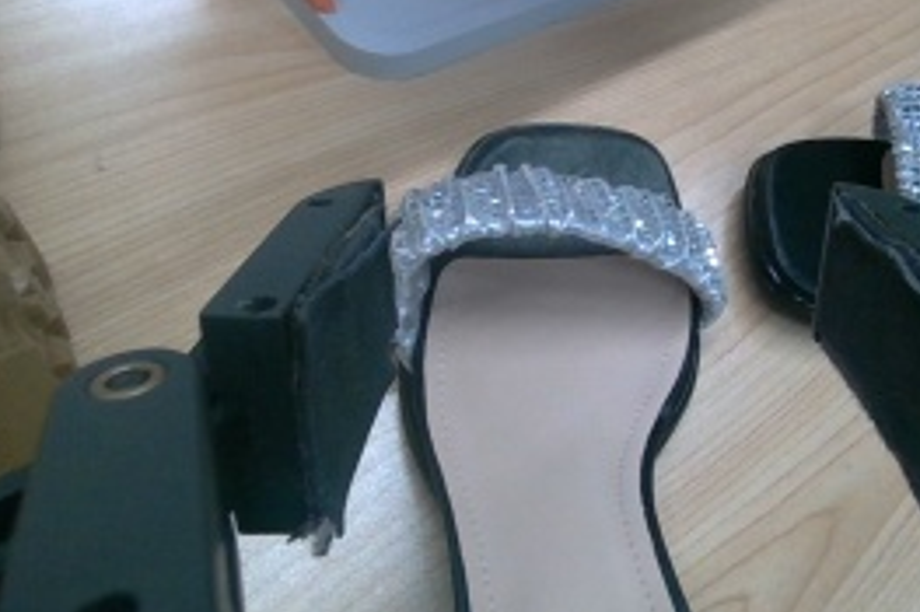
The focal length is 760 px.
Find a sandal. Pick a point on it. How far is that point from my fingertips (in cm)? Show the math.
Where the fingertips would meet: pixel (626, 261), depth ≈ 11.2 cm
Sandal: pixel (547, 333), depth ≈ 21.5 cm
Forward = object depth - fingertip depth = 21.5 - 11.2 = 10.3 cm
Right of the fingertips ≈ -1.3 cm
Down from the fingertips ≈ 2.2 cm
Distance = √(forward² + right² + down²) = √(10.3² + (-1.3)² + 2.2²) = 10.6 cm
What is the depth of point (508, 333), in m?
0.211
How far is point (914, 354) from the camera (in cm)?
8.6
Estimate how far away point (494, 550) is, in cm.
16.0
